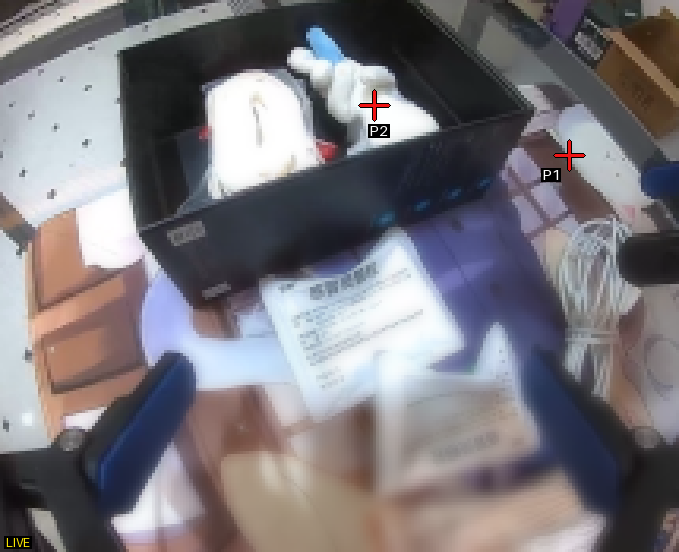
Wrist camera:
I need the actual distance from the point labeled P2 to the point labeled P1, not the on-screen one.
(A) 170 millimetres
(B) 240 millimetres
(A)
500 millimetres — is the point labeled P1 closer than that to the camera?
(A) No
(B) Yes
(B)
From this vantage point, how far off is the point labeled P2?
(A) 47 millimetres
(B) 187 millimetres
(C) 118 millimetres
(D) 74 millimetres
(B)
